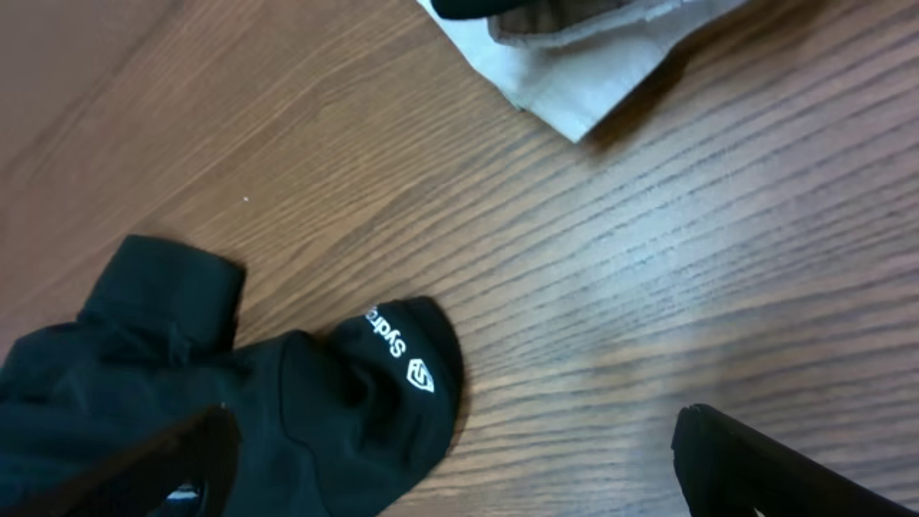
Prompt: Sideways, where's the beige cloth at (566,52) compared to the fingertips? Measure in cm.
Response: right by 4.4 centimetres

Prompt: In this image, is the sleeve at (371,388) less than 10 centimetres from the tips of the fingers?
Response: no

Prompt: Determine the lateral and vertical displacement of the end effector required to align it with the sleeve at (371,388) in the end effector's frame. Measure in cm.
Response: left by 4.7 centimetres and down by 10.0 centimetres

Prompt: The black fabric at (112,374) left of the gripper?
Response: yes

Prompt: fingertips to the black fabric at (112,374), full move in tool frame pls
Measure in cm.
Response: left by 24.7 centimetres, down by 14.3 centimetres and forward by 19.2 centimetres

